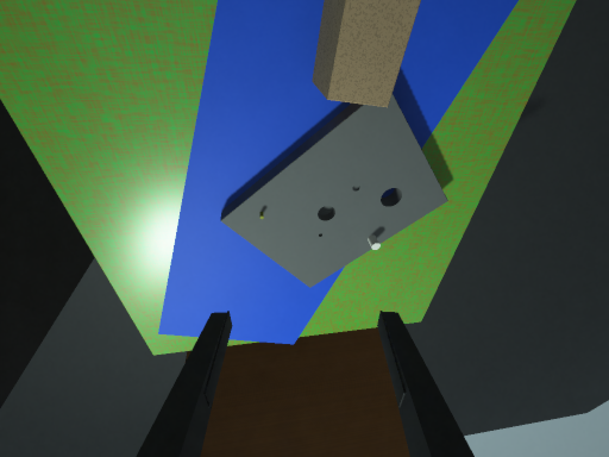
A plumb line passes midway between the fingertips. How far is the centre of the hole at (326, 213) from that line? 9.5 centimeters
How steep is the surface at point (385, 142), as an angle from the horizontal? 0°
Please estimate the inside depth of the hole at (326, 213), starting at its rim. 1.2 centimeters
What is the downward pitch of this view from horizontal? 51°
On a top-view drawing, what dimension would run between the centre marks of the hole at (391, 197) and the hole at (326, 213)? 7.8 centimeters
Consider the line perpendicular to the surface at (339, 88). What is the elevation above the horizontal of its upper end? 90°
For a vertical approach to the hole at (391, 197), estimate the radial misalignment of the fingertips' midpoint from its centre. 14.6 centimeters
